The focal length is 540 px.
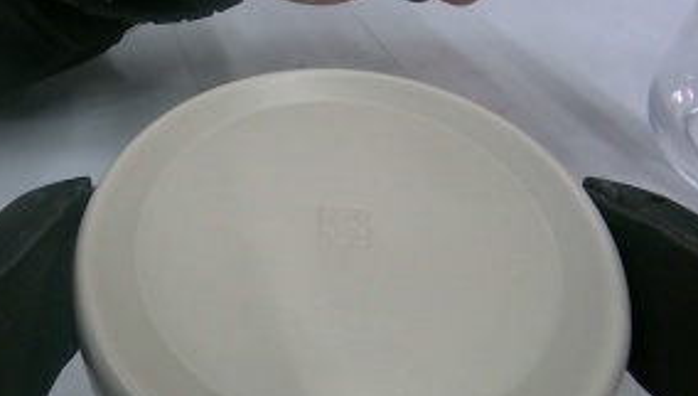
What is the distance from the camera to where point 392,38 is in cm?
26.7

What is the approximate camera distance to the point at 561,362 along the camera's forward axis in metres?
0.068

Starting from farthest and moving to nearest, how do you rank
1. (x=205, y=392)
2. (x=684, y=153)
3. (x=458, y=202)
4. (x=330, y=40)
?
(x=330, y=40) → (x=684, y=153) → (x=458, y=202) → (x=205, y=392)

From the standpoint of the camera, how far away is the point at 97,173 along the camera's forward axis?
19.8 cm

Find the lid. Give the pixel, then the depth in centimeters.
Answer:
(347, 269), 7.3 centimeters

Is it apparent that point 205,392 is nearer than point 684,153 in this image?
Yes

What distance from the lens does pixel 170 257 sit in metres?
0.071

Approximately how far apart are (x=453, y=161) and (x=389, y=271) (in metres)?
0.024

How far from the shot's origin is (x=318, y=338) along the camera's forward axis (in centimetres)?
6.7

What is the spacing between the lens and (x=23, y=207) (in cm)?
7.3

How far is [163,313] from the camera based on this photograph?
0.216 ft

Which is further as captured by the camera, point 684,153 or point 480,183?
point 684,153

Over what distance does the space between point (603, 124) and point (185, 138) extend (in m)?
0.195

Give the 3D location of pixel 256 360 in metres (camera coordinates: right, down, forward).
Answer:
(-0.011, 0.019, 0.064)

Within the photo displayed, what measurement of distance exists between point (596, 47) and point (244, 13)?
0.175 meters

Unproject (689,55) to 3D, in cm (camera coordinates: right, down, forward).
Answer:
(15.7, -6.7, 26.4)

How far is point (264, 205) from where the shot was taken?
7.8 centimetres
